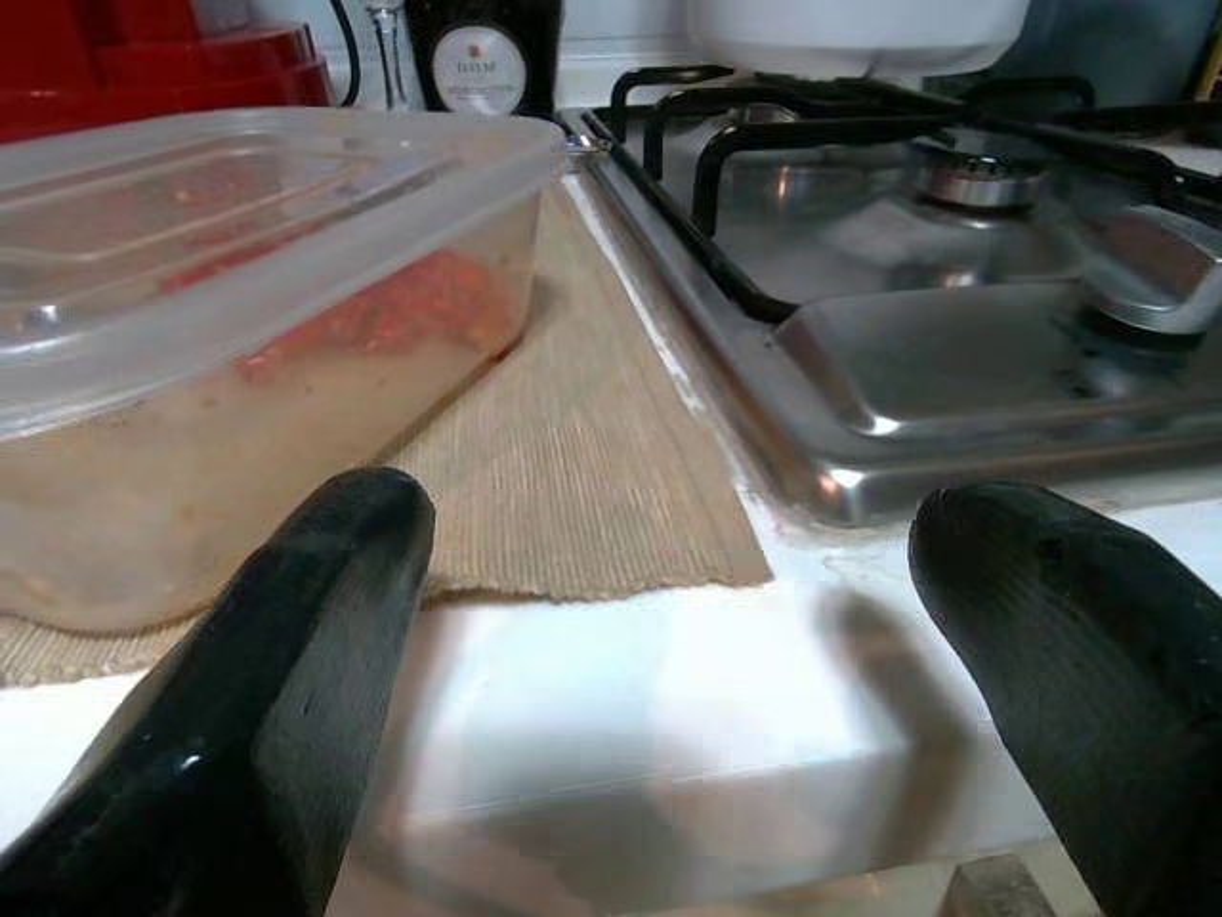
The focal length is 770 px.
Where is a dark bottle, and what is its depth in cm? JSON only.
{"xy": [485, 52], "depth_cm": 46.3}
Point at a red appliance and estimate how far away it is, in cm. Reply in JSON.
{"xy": [83, 62], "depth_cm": 35.0}
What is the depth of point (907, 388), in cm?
17.6
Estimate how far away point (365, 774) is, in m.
0.078
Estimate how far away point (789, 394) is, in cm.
18.6
